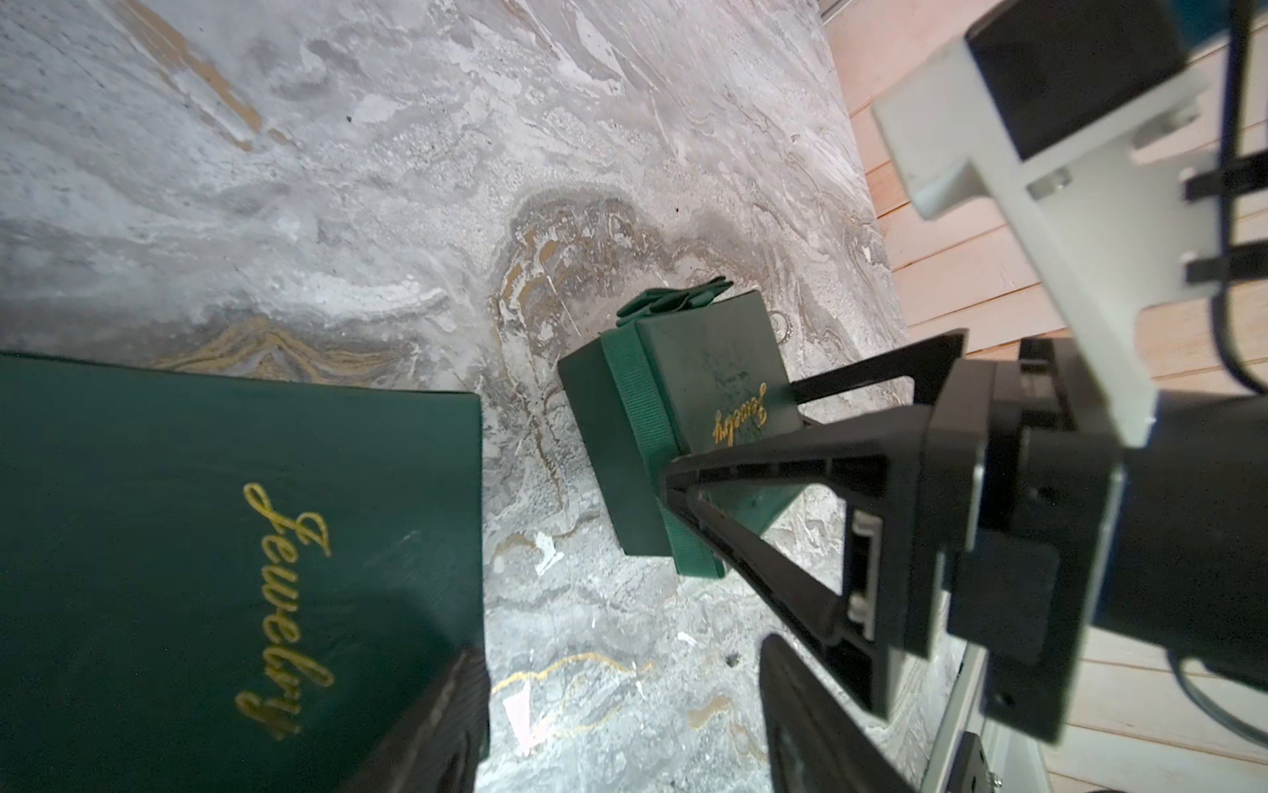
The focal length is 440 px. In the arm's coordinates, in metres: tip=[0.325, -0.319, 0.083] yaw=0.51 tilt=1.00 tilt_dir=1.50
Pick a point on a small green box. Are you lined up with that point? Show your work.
Small green box: at (675, 386)
Going straight down, the gripper lands at: (488, 624)
Offset right in the picture ≈ 0.033 m
Offset up in the picture ≈ 0.069 m
Picture right, in the arm's axes = (cos(yaw), sin(yaw)) = (cos(0.51), sin(0.51)) = (0.873, 0.488)
Picture up, in the arm's axes = (-sin(yaw), cos(yaw)) = (-0.488, 0.873)
Move = offset right · picture right + offset up · picture up = 0.033 · (0.873, 0.488) + 0.069 · (-0.488, 0.873) = (-0.005, 0.076) m
Goal = tip + move = (0.325, -0.319) + (-0.005, 0.076) = (0.320, -0.243) m
Distance to move = √((-0.005)² + 0.076²) = 0.076 m
Lined up (within 0.02 m)? 0.076 ≥ 0.02, so no
